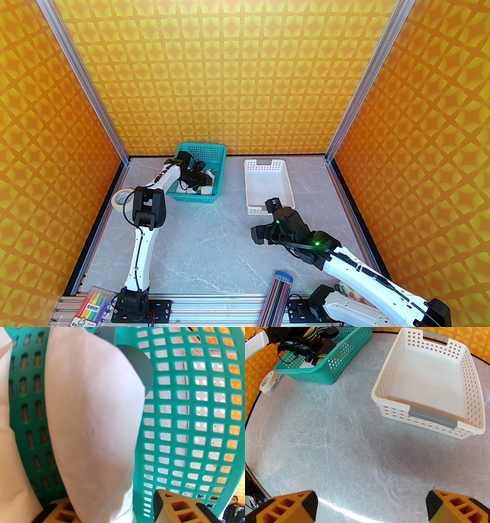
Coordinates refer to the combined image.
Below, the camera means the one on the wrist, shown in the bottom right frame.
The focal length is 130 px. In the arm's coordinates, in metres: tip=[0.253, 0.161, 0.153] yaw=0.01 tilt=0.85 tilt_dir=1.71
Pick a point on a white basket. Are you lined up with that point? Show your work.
White basket: pixel (394, 413)
Where the gripper would land if it went straight down: (382, 486)
Error right in the picture: about 0.027 m
Error up in the picture: about 0.129 m
Picture right, in the arm's axes = (cos(yaw), sin(yaw)) = (cos(0.01), sin(0.01)) = (1.000, 0.010)
Picture up, in the arm's axes = (-sin(yaw), cos(yaw)) = (-0.010, 1.000)
Move = error right * picture right + error up * picture up = 0.027 * (1.000, 0.010) + 0.129 * (-0.010, 1.000) = (0.026, 0.129) m
Target = tip + move = (0.253, 0.161) + (0.026, 0.129) = (0.279, 0.290) m
Distance to move = sqrt(0.026^2 + 0.129^2) = 0.132 m
Lined up (within 0.02 m)? 0.132 >= 0.02, so no
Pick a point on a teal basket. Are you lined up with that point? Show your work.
Teal basket: pixel (336, 365)
Where the gripper would land if it went straight down: (382, 486)
Error right in the picture: about -0.101 m
Error up in the picture: about 0.284 m
Picture right, in the arm's axes = (cos(yaw), sin(yaw)) = (cos(0.01), sin(0.01)) = (1.000, 0.010)
Picture up, in the arm's axes = (-sin(yaw), cos(yaw)) = (-0.010, 1.000)
Move = error right * picture right + error up * picture up = -0.101 * (1.000, 0.010) + 0.284 * (-0.010, 1.000) = (-0.104, 0.283) m
Target = tip + move = (0.253, 0.161) + (-0.104, 0.283) = (0.149, 0.444) m
Distance to move = sqrt((-0.104)^2 + 0.283^2) = 0.302 m
Lined up (within 0.02 m)? 0.302 >= 0.02, so no
